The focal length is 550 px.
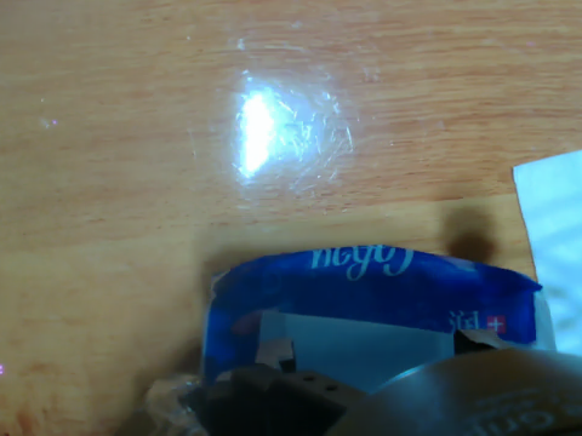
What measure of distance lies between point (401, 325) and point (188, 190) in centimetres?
11.3

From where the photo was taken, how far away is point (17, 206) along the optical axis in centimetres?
25.0

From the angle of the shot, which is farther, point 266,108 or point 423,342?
point 266,108

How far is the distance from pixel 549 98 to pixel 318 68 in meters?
0.110

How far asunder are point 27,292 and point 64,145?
0.230 feet

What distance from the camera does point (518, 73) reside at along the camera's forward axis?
26.2cm

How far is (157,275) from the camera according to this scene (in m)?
0.255

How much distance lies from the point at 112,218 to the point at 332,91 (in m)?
0.119

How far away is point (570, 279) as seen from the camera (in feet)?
0.873

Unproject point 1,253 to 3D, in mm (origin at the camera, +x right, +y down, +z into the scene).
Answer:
(-133, 16, 251)

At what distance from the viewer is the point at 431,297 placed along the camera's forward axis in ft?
0.760

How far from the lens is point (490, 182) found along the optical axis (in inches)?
10.35

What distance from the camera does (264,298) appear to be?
0.725ft

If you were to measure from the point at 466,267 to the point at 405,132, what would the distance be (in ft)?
0.228

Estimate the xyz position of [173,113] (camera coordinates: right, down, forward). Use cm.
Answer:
(-5.4, -4.9, 25.3)

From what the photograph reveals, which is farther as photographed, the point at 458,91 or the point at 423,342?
the point at 458,91

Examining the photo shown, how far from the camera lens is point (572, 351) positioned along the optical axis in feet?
0.879

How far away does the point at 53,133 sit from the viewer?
0.822 feet

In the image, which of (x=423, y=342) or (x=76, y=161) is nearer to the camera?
(x=423, y=342)

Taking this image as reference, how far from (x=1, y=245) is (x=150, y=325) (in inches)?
3.05

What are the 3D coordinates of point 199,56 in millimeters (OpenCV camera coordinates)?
(-42, -75, 253)
